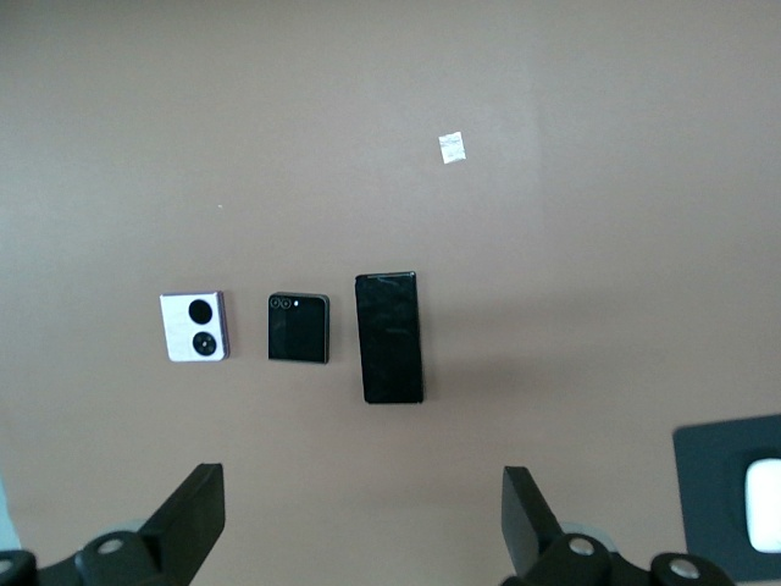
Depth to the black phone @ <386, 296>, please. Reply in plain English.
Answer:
54.7 centimeters, roughly.
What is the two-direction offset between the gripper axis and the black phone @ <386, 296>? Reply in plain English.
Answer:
That's 0.0 centimeters to the right and 3.1 centimeters up.
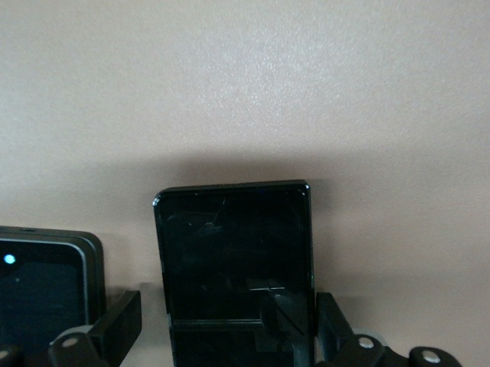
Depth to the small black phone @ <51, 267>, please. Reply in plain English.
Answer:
13.9 centimeters, roughly.
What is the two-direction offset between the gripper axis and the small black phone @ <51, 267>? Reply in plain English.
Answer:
That's 8.2 centimeters to the left and 2.6 centimeters up.
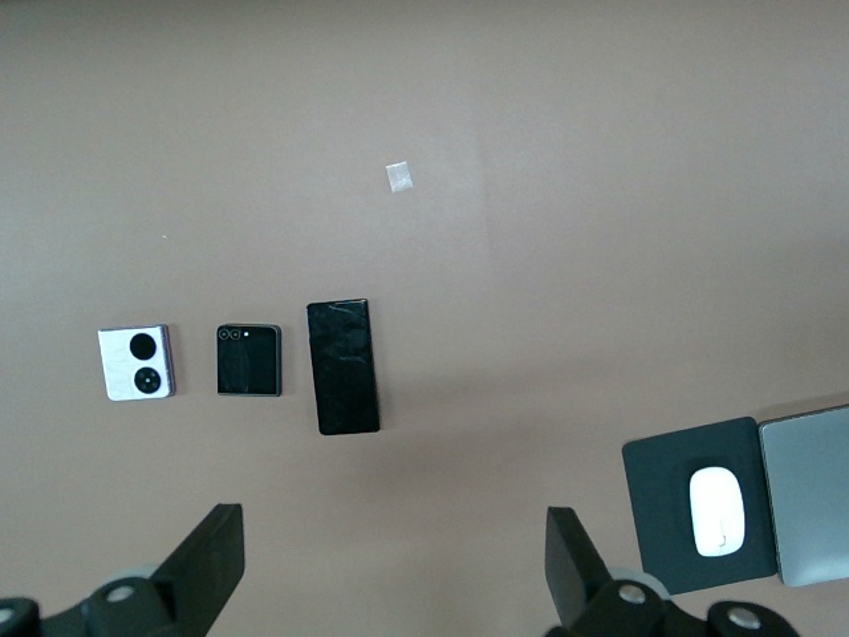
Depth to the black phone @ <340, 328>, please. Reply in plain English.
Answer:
59.2 centimeters, roughly.
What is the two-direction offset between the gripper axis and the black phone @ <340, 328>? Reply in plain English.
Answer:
That's 9.2 centimeters to the left and 2.0 centimeters up.
